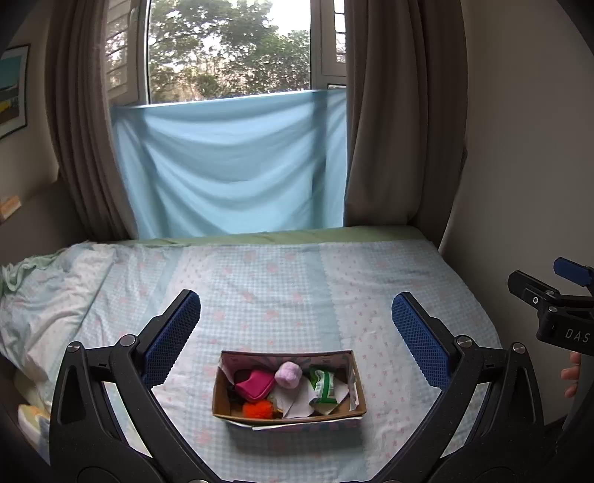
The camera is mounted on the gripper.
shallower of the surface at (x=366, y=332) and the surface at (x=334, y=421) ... the surface at (x=334, y=421)
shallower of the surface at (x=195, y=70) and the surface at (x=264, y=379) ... the surface at (x=264, y=379)
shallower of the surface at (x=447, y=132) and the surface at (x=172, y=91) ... the surface at (x=447, y=132)
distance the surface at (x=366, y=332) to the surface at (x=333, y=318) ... 0.12 meters
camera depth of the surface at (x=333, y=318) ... 0.71 meters
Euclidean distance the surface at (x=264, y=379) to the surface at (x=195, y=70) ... 1.37 meters
